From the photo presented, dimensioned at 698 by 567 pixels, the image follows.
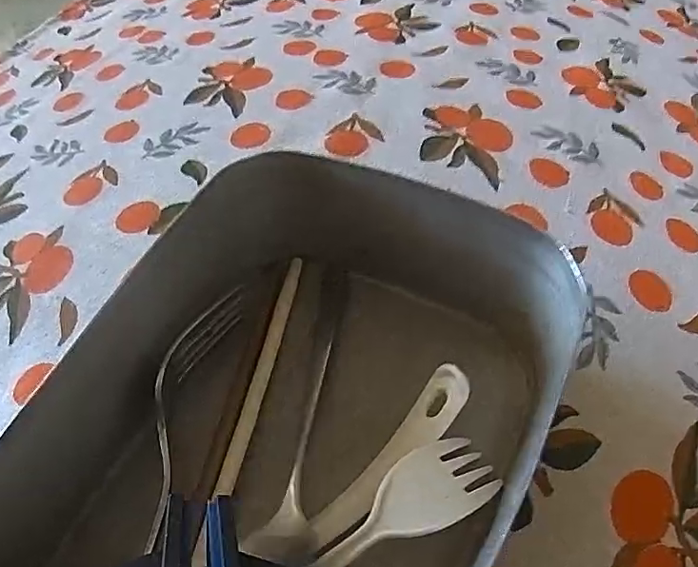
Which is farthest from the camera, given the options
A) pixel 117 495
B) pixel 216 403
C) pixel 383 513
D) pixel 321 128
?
pixel 321 128

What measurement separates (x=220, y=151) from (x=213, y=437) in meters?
0.156

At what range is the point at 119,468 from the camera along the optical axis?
0.174 metres

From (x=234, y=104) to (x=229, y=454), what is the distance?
20.9 cm

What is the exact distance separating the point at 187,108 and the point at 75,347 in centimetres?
20.4

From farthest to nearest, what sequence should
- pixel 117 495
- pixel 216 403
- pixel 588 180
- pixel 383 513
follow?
pixel 588 180, pixel 216 403, pixel 117 495, pixel 383 513

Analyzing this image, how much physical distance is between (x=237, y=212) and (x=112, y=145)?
0.145 m

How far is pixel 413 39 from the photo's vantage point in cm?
35.3

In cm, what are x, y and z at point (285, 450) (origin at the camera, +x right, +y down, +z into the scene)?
(-2.0, 5.3, 18.1)

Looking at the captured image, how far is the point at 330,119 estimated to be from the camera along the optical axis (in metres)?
0.297

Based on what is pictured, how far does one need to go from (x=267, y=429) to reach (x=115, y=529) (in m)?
0.059

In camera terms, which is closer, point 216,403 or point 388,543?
point 388,543

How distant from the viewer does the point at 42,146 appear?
12.00 inches

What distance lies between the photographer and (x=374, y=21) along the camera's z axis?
37.1 cm

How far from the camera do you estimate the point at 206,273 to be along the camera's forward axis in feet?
0.632

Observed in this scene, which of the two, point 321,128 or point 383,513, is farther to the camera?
point 321,128

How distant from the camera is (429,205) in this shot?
7.29 inches

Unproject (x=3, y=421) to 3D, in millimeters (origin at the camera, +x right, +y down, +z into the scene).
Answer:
(-130, 51, 190)

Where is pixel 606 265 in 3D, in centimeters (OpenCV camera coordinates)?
(11.0, -1.1, 23.2)

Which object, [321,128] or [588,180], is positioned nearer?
[588,180]

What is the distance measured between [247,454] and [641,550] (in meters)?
0.136

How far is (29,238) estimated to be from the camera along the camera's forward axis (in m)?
0.255

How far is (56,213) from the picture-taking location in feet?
0.867
